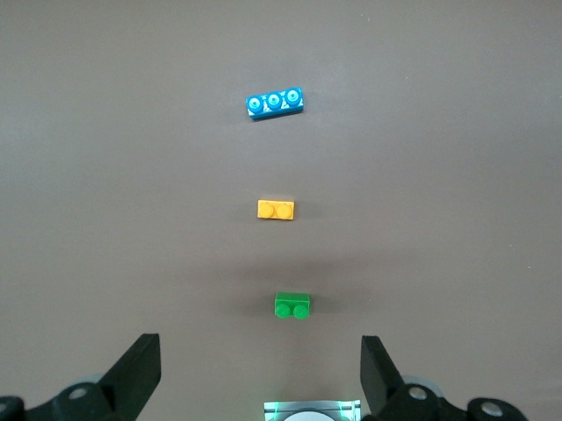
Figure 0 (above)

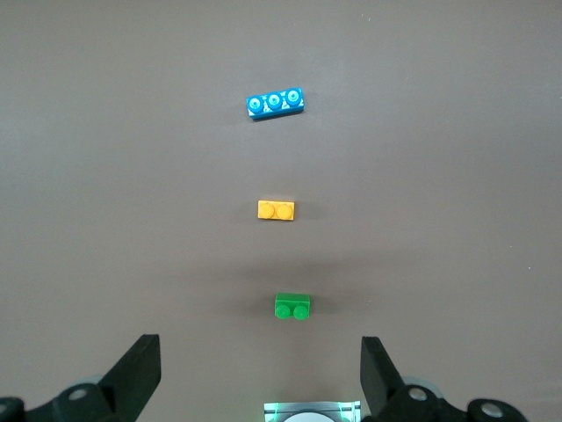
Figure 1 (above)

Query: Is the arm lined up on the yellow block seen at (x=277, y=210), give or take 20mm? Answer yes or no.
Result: No
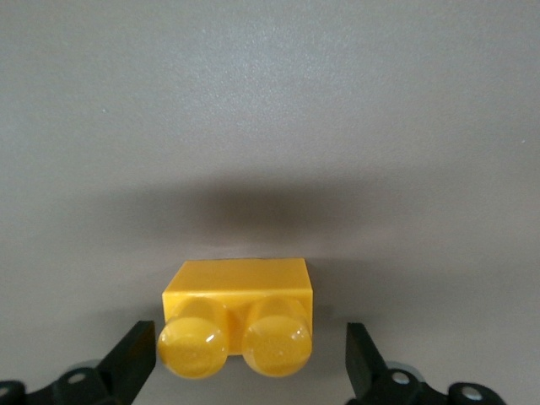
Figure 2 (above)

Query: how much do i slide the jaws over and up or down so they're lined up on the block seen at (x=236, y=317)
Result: Left: 5mm / up: 16mm
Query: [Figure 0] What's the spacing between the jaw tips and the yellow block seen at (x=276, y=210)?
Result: 436mm
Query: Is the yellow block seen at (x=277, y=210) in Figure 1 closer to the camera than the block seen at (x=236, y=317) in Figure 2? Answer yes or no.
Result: No
